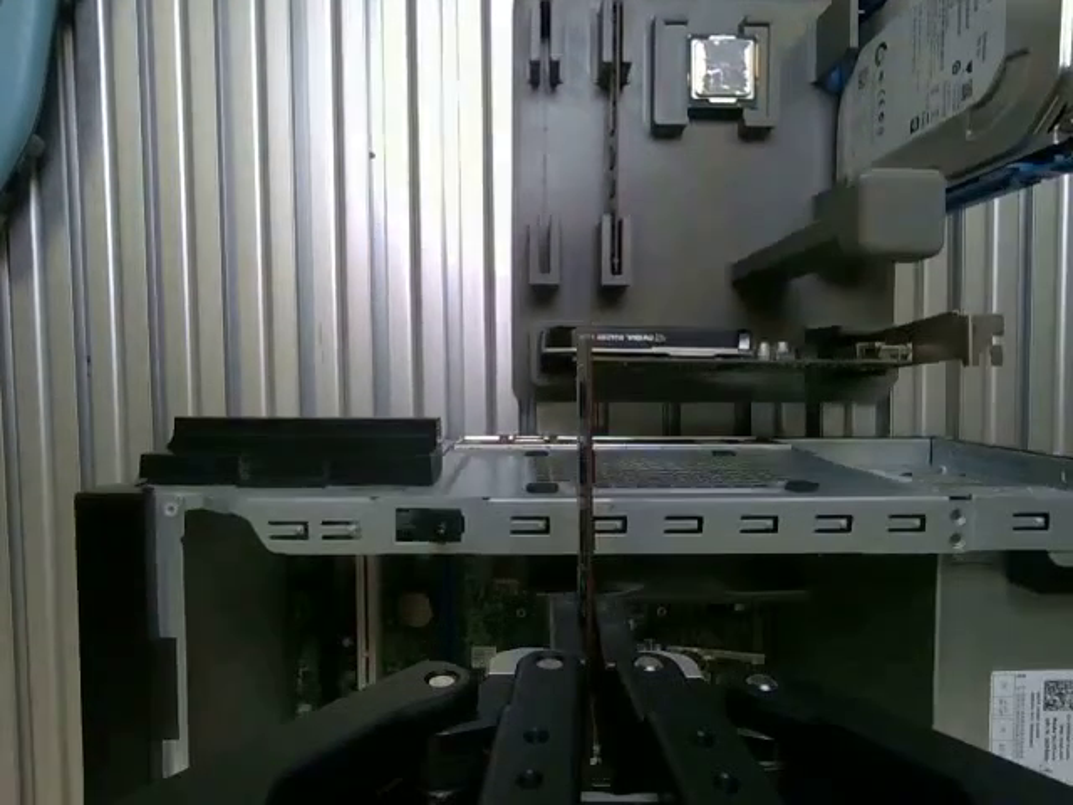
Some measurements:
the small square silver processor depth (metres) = 0.332
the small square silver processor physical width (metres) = 0.033
